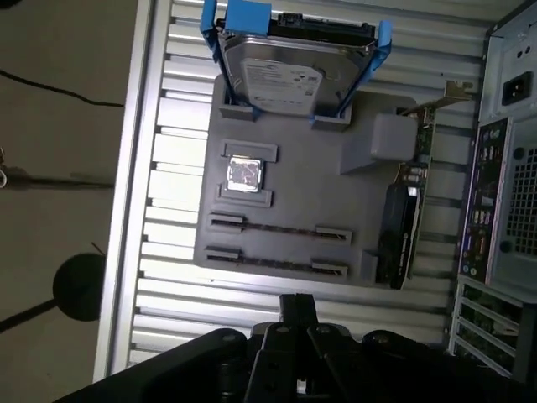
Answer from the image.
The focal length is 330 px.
The square processor chip — how wide is it in reality, in cm? No need to be exact. Leave out the unit.
Answer: 4
Estimate how far the upright graphics card at column 402, row 232 lies from the ram at column 278, row 228 in the physical scene. (Unit: cm) No need to be exact. Leave out the unit.
Answer: 12
what depth is the grey fixture tray at
(Unit: cm) No need to be exact. Leave out the unit.
Answer: 35
